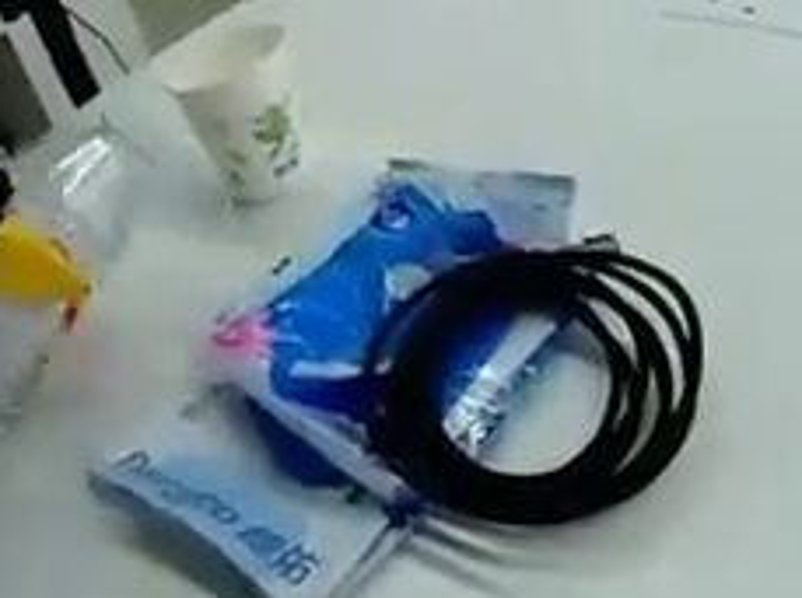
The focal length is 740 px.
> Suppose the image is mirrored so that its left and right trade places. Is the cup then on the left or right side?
right
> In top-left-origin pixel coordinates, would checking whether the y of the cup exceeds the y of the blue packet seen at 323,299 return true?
no
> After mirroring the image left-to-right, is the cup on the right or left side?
right
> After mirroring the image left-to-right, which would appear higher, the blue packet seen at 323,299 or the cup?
the cup
